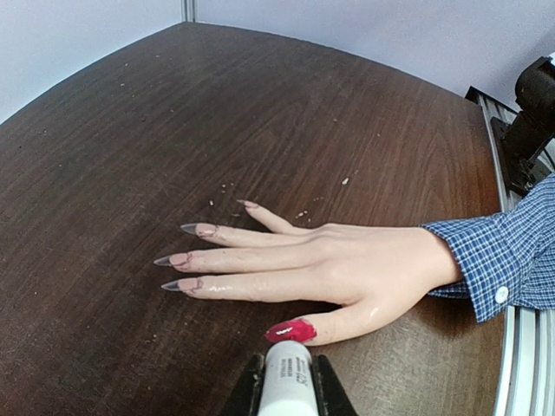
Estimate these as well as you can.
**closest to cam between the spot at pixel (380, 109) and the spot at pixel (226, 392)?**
The spot at pixel (226, 392) sits closer.

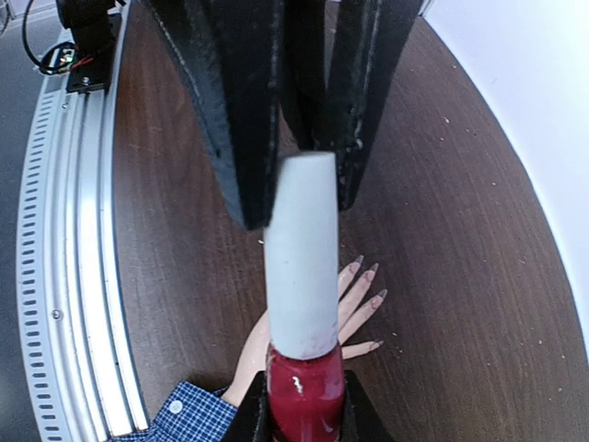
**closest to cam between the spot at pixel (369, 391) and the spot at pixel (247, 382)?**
The spot at pixel (247, 382) sits closer.

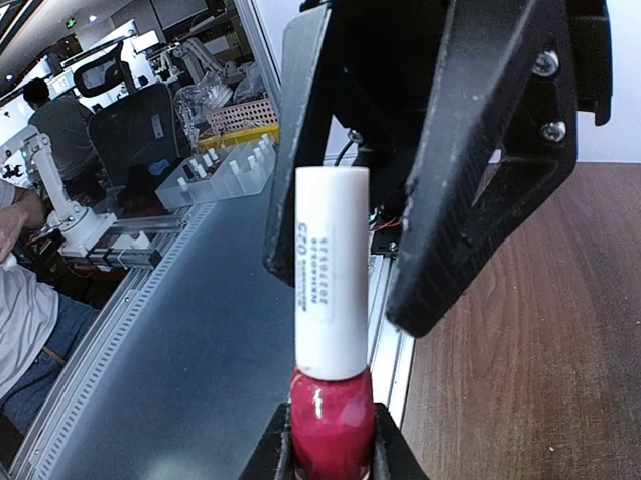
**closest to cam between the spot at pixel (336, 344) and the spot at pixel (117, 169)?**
The spot at pixel (336, 344) sits closer.

